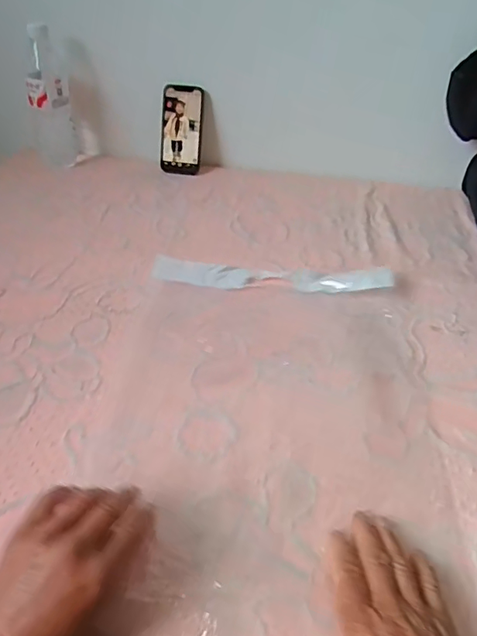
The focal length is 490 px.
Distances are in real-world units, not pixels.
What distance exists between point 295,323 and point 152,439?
0.221 metres

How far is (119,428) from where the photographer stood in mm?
455

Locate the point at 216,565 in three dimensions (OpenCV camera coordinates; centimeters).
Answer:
(-1.6, 18.2, 36.2)

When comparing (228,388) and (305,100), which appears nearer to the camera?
(228,388)

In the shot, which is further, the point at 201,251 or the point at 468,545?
the point at 201,251

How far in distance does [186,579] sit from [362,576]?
0.402ft

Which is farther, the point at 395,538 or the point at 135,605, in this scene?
the point at 395,538

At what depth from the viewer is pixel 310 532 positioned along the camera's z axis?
1.274 ft

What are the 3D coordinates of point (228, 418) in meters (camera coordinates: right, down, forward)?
(-0.010, 0.095, 0.467)

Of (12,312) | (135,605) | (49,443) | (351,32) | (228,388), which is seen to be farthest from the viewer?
(351,32)

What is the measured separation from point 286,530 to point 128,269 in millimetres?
394

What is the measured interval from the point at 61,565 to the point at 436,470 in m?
0.315

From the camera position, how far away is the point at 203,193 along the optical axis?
825 millimetres

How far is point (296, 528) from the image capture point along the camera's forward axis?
391 mm

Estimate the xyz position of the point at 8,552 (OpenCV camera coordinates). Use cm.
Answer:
(-14.3, 14.6, 30.6)

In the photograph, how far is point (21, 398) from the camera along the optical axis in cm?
47.8

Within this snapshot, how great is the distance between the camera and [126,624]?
12.56 inches

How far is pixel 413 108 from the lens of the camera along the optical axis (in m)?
1.013

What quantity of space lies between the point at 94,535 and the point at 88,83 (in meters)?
0.830

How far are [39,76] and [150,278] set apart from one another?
444 millimetres

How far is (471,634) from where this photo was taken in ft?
1.092

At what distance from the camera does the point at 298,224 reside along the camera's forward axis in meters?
0.774

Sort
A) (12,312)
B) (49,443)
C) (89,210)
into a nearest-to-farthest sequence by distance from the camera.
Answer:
(49,443) < (12,312) < (89,210)
